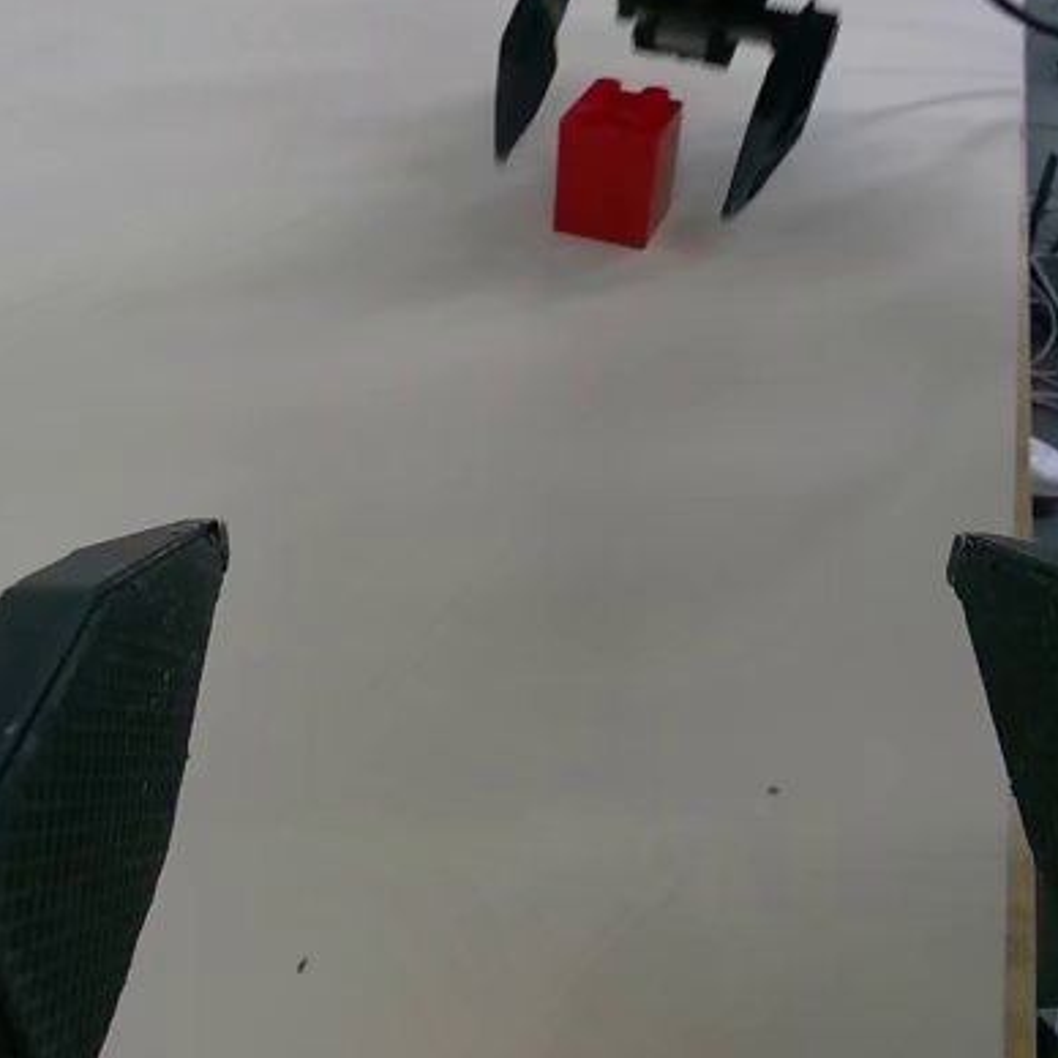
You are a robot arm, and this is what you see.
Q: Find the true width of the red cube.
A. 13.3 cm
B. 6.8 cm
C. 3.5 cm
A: C
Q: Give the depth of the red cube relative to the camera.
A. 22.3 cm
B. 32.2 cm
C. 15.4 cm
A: B
